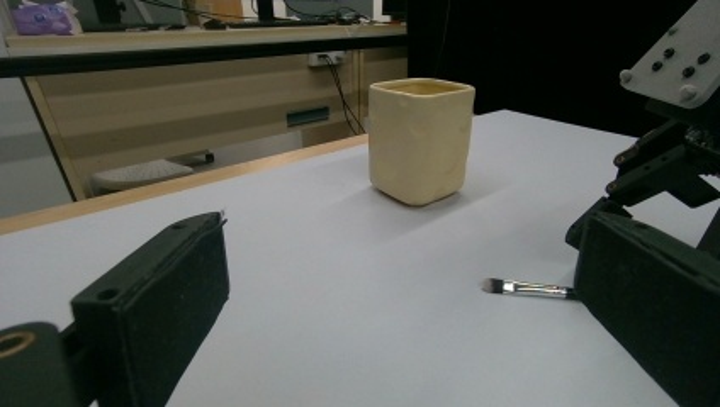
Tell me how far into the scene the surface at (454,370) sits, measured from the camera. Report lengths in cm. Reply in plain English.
The distance between the lens and the surface at (454,370) is 19.9 cm.
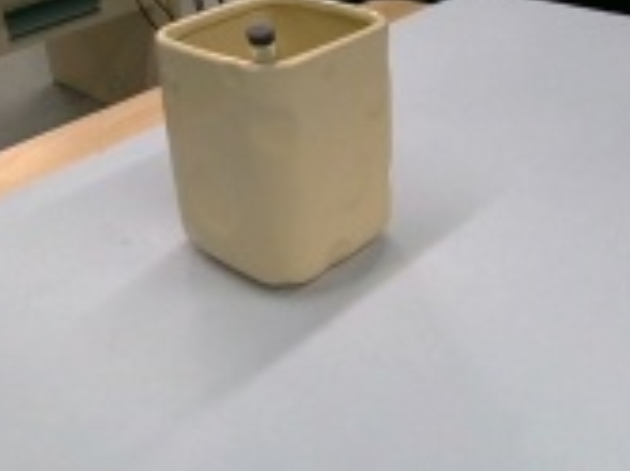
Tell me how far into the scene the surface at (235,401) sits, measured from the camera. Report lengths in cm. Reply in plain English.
The distance between the lens and the surface at (235,401) is 31.4 cm.
